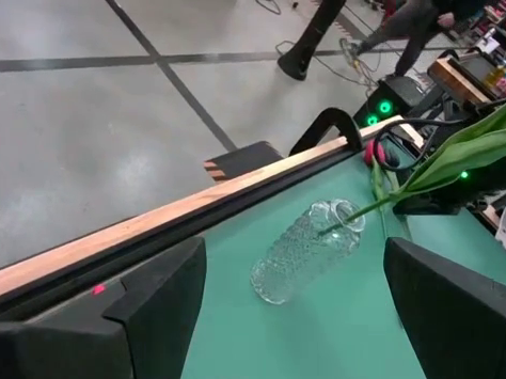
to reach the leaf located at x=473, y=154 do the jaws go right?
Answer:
yes
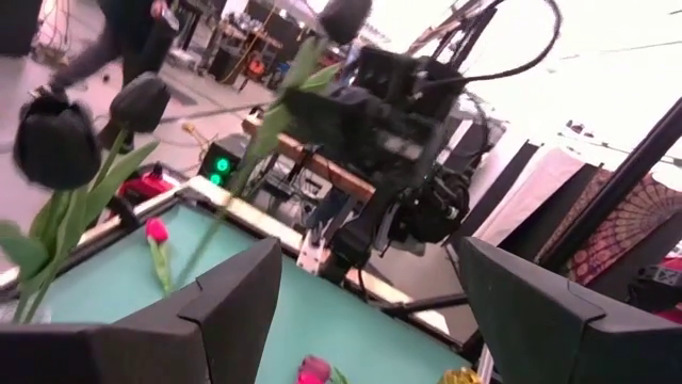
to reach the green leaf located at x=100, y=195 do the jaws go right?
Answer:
no
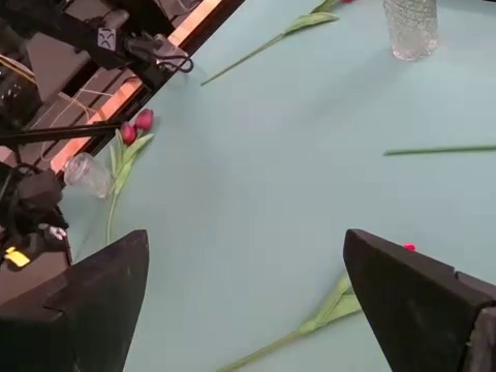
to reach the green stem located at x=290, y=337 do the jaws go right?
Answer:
yes
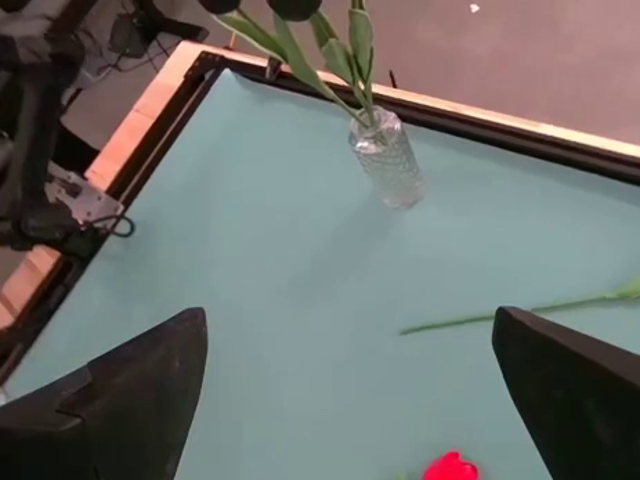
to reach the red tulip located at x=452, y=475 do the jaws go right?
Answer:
yes
